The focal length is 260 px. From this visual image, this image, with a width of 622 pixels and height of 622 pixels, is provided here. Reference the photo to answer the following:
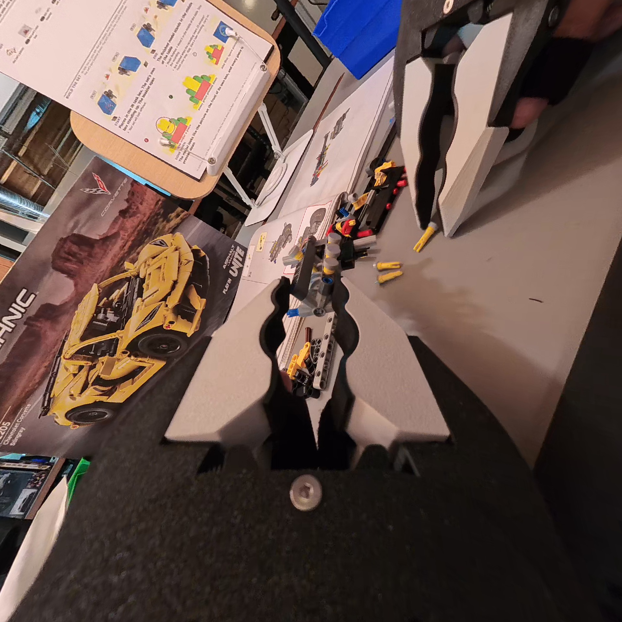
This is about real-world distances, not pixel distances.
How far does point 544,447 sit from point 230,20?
0.70 m

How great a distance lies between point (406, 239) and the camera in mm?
213

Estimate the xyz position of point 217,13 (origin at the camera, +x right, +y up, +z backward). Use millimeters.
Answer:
(-163, 516, -453)

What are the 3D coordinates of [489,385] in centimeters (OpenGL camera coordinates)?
(8.8, -3.6, -12.8)

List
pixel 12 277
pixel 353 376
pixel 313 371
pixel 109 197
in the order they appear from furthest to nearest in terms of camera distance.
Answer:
pixel 109 197, pixel 12 277, pixel 313 371, pixel 353 376

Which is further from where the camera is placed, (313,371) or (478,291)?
(313,371)

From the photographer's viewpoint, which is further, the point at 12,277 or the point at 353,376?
the point at 12,277

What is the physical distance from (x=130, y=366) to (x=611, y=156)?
0.50m

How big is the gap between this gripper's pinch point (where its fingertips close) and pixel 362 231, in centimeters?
12.1

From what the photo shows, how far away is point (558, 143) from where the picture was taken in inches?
6.00

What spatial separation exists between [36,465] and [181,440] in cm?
229.7

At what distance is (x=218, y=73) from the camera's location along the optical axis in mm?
454

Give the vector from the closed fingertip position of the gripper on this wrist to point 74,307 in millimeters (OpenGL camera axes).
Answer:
(-309, -10, -189)

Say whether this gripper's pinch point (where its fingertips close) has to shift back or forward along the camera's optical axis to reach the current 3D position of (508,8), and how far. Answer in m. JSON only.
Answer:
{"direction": "back", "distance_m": 0.041}

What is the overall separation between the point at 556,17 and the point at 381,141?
8.15 inches

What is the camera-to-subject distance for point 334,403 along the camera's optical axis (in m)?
0.19

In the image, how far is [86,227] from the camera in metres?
0.36

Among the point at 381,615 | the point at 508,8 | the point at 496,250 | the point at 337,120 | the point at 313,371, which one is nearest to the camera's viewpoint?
the point at 381,615

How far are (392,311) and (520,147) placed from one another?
12.6 centimetres

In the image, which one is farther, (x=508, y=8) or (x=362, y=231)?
(x=362, y=231)

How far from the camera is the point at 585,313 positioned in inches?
4.44

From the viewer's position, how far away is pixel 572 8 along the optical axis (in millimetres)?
115

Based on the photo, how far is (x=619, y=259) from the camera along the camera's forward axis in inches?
3.91

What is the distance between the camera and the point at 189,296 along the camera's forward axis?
42.6 cm

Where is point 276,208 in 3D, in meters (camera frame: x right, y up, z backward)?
(-0.070, 0.207, -0.526)

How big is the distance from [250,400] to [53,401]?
401mm

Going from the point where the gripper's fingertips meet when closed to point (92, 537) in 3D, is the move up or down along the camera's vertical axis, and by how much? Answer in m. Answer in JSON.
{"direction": "down", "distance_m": 0.055}
